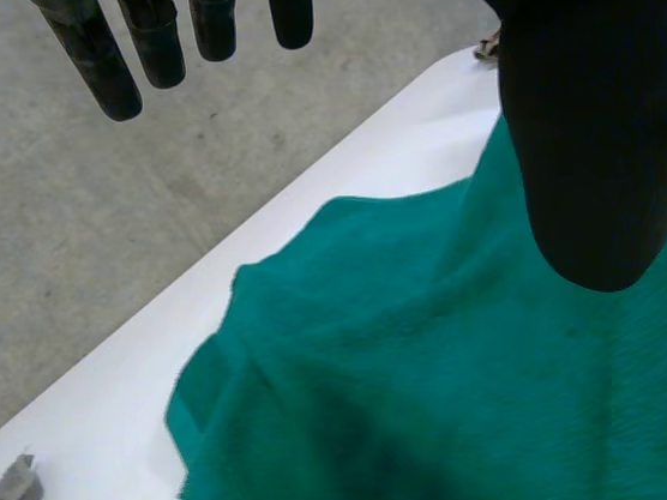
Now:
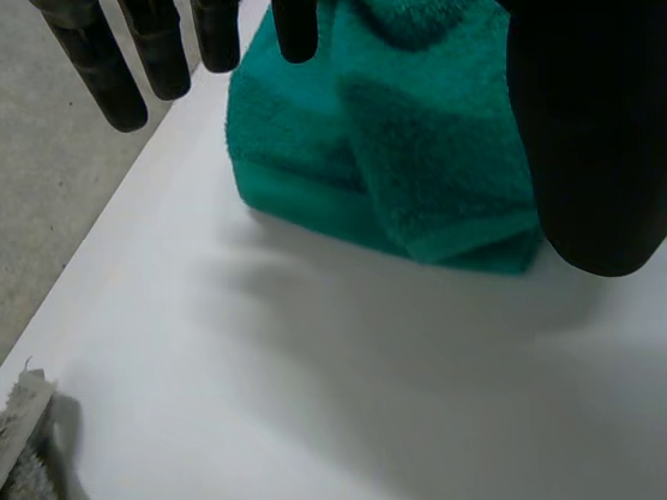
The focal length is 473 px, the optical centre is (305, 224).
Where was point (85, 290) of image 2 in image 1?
[86, 392]
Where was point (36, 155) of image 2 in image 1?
[96, 271]
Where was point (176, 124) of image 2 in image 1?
[198, 279]
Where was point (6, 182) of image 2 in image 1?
[68, 286]
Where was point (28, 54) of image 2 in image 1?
[116, 202]
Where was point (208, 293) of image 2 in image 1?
[139, 456]
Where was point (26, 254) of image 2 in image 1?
[62, 340]
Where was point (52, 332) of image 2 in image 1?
[54, 413]
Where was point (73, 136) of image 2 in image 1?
[126, 263]
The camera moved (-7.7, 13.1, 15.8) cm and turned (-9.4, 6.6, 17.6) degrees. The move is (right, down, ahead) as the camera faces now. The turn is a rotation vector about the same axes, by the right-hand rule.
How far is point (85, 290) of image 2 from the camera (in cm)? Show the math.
Same point in image 1: (86, 392)
Lens distortion: small
Corrected for the turn = (86, 392) rotated by (9.4, -6.6, -17.6) degrees = (82, 382)
Shift in y = 382 - 290 = 92 px
Pixels from centre = 382 - 224 = 158 px
Depth = (focal length · move down - pixels from centre · move ahead) / shift = (473 · 13.1 - 158 · 15.8) / 92 = (6196.3 - 2496.4) / 92 = 3699.9 / 92 = 40.2 cm
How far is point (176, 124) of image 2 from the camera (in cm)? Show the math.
Same point in image 1: (198, 279)
Lens distortion: small
Corrected for the turn = (198, 279) rotated by (9.4, -6.6, -17.6) degrees = (152, 242)
Shift in y = 242 - 124 = 118 px
Pixels from centre = 242 - 224 = 18 px
Depth = (focal length · move down - pixels from centre · move ahead) / shift = (473 · 13.1 - 18 · 15.8) / 118 = (6196.3 - 284.4) / 118 = 5911.9 / 118 = 50.1 cm
